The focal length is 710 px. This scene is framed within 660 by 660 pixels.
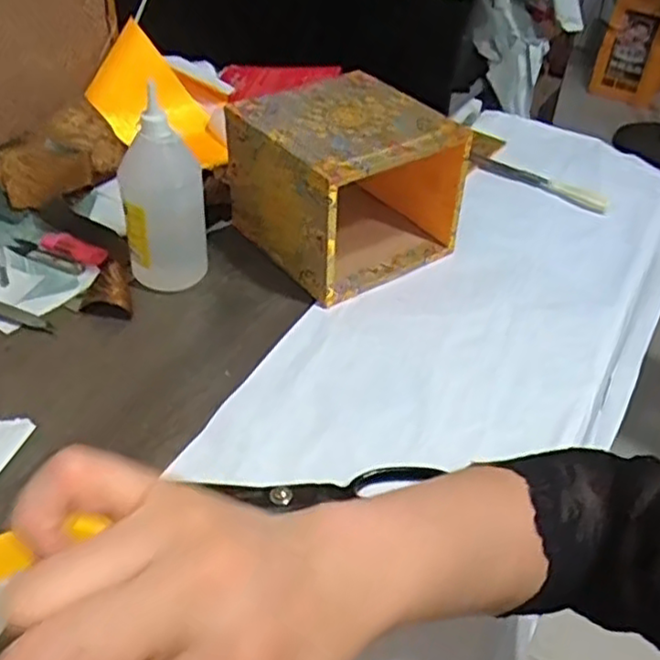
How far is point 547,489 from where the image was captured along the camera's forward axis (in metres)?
0.357

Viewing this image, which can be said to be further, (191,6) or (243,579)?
(191,6)

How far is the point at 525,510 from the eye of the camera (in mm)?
341

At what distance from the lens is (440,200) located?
2.511 feet

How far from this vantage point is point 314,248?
66.6 centimetres

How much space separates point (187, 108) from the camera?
0.922 meters

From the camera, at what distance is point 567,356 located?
2.119 feet

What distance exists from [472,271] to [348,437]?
0.262 m

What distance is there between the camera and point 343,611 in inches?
9.33

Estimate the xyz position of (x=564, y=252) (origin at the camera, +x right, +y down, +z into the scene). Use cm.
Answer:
(26.0, -8.6, 78.2)

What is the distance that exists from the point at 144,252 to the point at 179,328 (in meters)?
0.080

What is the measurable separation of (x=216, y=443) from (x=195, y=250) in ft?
0.773

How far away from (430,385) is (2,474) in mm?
353

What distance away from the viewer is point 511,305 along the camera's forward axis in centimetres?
69.2

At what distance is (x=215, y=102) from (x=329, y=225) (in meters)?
0.417

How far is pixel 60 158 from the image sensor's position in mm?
829

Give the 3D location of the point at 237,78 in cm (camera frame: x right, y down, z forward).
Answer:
(-14.2, -38.5, 107.8)

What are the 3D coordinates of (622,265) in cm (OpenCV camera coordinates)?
(33.0, -7.2, 79.4)

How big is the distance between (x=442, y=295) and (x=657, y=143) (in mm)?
1897

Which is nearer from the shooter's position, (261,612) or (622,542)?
(261,612)

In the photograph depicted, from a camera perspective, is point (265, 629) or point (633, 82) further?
point (633, 82)

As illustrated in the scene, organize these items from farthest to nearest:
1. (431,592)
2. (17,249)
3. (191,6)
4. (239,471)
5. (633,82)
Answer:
1. (633,82)
2. (191,6)
3. (17,249)
4. (239,471)
5. (431,592)

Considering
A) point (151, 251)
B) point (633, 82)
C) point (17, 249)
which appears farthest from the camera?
point (633, 82)
